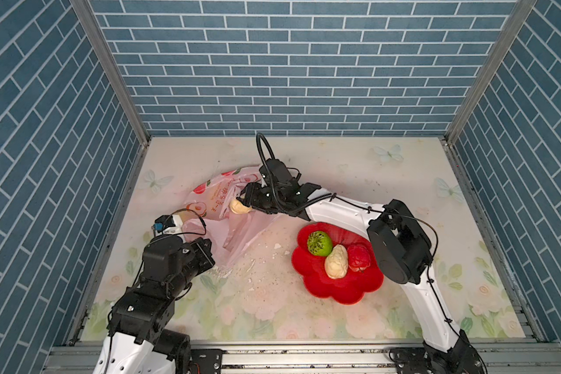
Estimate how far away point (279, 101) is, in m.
1.143
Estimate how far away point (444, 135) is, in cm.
127.7
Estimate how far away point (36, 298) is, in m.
0.727
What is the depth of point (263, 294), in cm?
86.3
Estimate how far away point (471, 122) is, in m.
1.166
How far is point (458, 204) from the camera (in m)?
1.061
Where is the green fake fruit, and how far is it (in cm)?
(320, 244), 87.8 cm
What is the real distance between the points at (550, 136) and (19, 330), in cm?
130.1
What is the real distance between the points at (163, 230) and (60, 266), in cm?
36.2
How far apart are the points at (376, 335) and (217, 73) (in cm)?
89.0
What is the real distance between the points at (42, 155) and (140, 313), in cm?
47.5
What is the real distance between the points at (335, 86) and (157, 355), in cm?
89.6
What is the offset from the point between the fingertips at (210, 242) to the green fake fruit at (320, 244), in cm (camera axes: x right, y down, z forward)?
27.5, 2.8, 9.9
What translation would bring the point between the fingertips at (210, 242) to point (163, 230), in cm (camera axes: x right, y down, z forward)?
-7.2, -5.1, -11.4
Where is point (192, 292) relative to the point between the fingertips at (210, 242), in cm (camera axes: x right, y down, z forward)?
-7.0, 15.6, 8.9
